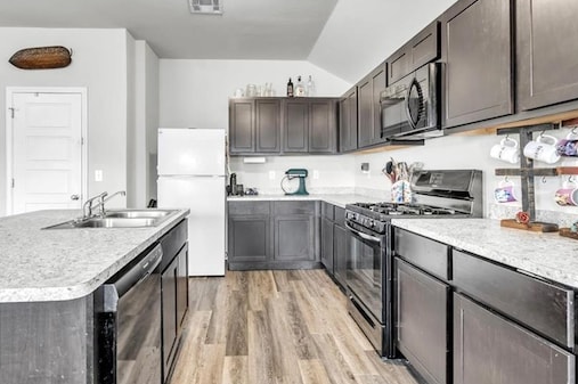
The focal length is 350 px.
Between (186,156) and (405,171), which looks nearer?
(405,171)

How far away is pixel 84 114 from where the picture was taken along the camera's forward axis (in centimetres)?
356

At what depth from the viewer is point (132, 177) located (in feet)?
12.9

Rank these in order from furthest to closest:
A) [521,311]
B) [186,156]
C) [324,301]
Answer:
[186,156], [324,301], [521,311]

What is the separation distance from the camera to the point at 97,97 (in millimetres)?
3573

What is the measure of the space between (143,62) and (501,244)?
3.94 metres

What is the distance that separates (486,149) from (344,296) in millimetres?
1794

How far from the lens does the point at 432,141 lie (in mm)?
2938

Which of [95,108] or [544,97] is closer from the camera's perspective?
[544,97]

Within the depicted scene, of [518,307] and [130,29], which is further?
[130,29]

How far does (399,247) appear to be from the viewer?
213 centimetres

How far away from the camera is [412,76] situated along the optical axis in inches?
92.6

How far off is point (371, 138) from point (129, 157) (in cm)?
262

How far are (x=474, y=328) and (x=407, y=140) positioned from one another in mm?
1749

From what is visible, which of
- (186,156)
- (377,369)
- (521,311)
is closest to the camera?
(521,311)

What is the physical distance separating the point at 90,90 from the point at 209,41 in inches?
56.5

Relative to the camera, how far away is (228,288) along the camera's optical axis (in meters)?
3.54

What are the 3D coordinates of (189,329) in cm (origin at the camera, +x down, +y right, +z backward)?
(103, -75, -258)

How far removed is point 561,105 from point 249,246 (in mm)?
3300

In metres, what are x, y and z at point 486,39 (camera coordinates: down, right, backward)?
(-0.73, 0.94, -1.70)

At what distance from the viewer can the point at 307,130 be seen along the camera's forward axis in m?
4.45

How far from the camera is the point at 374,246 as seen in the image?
7.69ft

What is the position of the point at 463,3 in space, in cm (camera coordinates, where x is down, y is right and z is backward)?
(-100, 92, -186)
